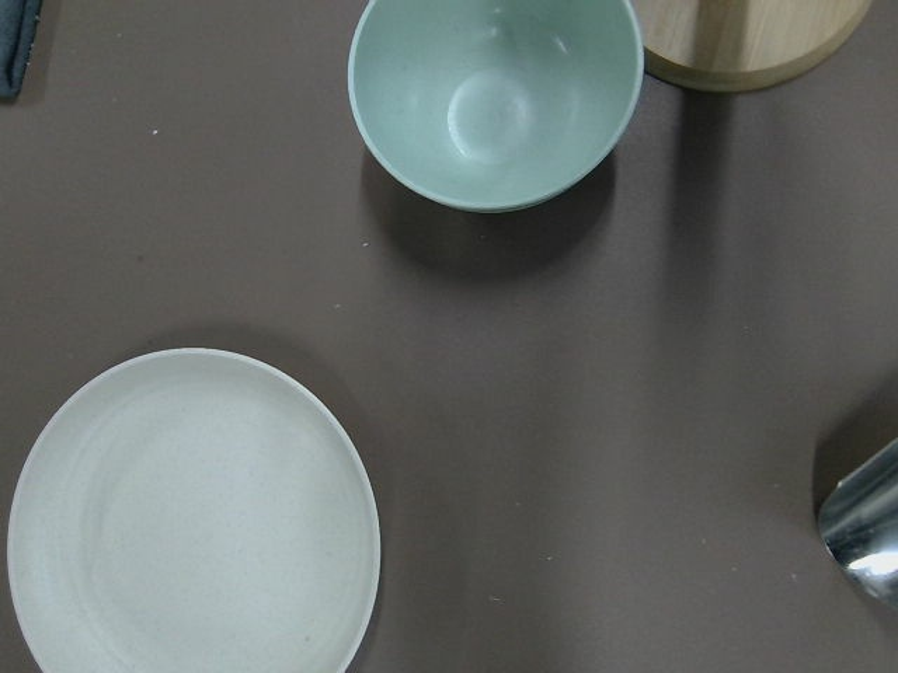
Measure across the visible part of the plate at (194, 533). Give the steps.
Real span ≈ 19.5 cm
Edge pixels: (11, 511), (375, 511)
Span in the image = 375 - 11 = 364 px
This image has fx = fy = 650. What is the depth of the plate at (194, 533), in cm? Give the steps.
Depth = focal length · real span / span in the image = 650 · 19.5 / 364 = 34.8 cm
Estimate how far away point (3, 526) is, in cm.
36.8
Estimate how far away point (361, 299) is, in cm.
35.0
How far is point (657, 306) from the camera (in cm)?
32.8
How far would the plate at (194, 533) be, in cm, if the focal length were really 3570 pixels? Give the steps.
Depth = focal length · real span / span in the image = 3570 · 19.5 / 364 = 191.2 cm
